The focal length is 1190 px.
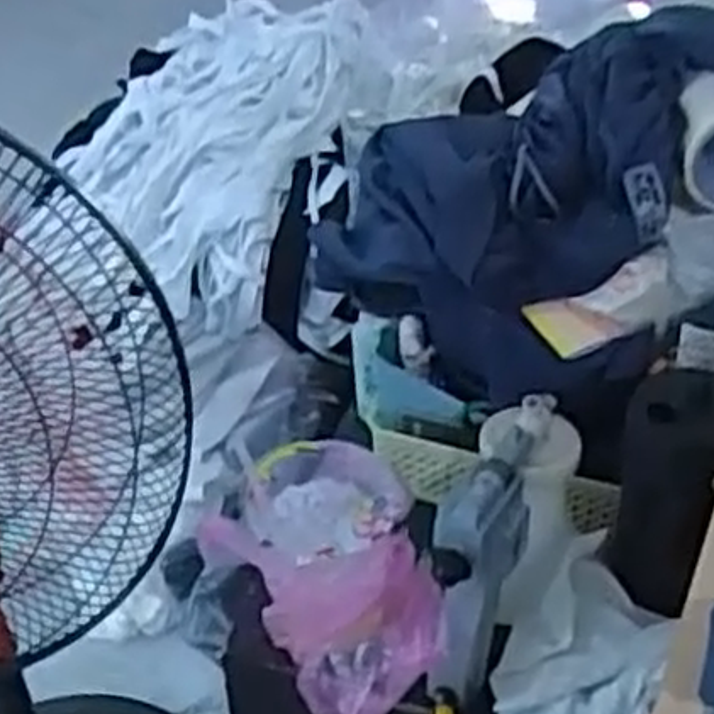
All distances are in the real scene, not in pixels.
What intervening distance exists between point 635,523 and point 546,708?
0.155 m

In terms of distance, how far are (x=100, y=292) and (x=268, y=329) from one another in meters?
0.630

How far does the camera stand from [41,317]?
83.1 cm

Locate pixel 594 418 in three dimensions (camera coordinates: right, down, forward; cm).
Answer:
(19.4, 5.0, 99.4)

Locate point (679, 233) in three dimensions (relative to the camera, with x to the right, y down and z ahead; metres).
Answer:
(0.255, -0.098, 0.971)

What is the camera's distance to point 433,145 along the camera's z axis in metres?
1.098

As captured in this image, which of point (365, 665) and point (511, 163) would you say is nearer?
point (365, 665)

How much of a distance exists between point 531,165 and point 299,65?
20.34 inches

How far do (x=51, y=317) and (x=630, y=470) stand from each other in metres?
0.440

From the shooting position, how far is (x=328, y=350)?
56.23 inches

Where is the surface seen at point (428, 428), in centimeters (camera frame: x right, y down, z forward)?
(6.3, 6.3, 106.0)

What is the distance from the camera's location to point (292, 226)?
138.1 cm

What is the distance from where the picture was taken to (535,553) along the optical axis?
92.9 cm

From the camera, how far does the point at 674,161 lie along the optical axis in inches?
40.24

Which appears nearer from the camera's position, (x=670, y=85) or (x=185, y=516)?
(x=670, y=85)

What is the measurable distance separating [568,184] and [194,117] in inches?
22.93

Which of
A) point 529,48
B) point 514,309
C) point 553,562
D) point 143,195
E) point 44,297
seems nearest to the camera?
point 44,297

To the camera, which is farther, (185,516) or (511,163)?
(185,516)

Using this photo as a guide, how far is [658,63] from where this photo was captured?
3.502ft

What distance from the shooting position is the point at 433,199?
107.1 centimetres

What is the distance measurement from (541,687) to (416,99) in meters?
0.686

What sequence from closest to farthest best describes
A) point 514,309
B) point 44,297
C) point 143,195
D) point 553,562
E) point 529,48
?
1. point 44,297
2. point 553,562
3. point 514,309
4. point 529,48
5. point 143,195

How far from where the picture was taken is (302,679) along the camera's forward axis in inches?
34.12
